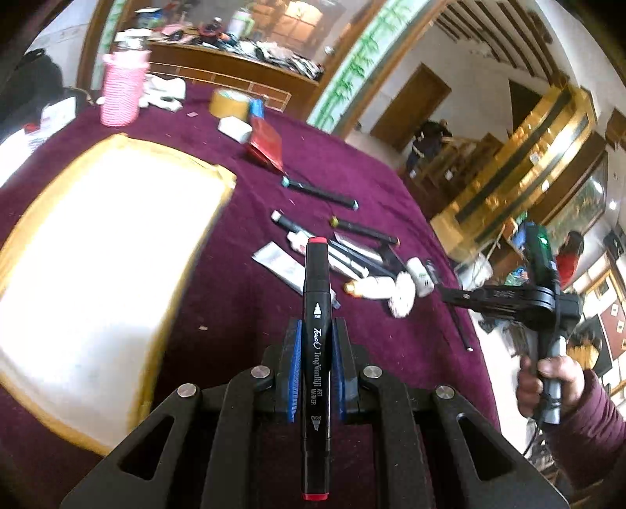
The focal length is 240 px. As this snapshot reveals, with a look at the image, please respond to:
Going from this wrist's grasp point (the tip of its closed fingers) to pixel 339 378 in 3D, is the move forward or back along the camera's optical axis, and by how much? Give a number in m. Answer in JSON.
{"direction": "back", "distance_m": 0.055}

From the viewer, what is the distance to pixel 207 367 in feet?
0.56

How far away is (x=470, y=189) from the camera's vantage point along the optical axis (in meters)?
1.87

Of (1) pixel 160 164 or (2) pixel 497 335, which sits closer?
(1) pixel 160 164

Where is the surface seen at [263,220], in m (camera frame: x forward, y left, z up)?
(0.309, 0.067, 0.058)

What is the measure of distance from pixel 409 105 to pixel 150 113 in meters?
4.90

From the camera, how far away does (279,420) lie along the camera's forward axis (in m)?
0.06

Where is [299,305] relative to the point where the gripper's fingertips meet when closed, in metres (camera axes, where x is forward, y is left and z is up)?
(0.128, 0.015, -0.009)

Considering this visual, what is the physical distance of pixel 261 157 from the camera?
367mm

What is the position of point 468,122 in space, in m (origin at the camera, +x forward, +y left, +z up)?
(3.452, -3.120, 2.857)

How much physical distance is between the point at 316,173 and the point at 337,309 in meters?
0.31

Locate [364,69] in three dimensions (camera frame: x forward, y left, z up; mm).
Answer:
(985, -283, 1080)

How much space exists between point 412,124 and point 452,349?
500.7 cm

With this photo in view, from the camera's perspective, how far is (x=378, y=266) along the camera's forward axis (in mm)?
346

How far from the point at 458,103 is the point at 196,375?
5549 millimetres

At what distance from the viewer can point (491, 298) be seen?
0.684ft

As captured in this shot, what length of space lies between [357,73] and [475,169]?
272.5 cm

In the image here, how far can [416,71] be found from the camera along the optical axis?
10.212 feet

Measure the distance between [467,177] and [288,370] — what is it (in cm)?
372.7

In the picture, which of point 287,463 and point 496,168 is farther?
point 496,168

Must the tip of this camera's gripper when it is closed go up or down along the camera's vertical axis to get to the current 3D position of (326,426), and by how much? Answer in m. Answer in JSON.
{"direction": "down", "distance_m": 0.036}

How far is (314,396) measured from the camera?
0.09 m

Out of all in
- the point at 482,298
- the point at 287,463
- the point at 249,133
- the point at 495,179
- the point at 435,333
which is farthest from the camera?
the point at 495,179

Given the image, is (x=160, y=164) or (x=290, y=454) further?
(x=160, y=164)

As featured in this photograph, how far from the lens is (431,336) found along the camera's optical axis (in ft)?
1.09

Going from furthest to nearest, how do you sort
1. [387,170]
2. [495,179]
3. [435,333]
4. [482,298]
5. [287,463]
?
[495,179] > [387,170] > [435,333] > [482,298] > [287,463]

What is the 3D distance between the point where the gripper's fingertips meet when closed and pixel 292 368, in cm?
5.0
